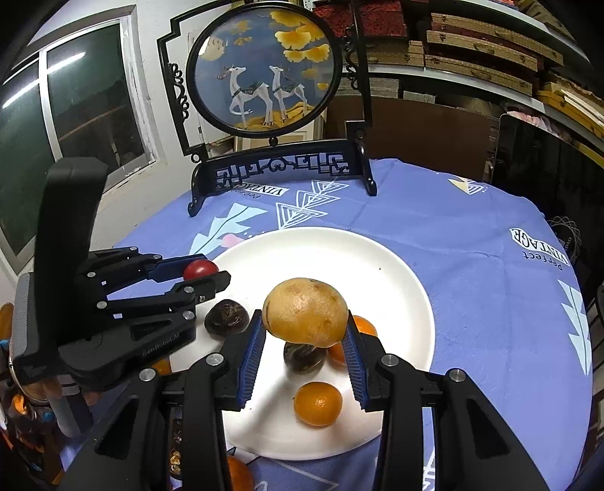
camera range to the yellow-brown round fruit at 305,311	96 millimetres
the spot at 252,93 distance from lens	358 millimetres
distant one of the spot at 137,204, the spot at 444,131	The spot at 137,204
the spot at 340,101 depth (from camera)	983 millimetres
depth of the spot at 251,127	405 millimetres
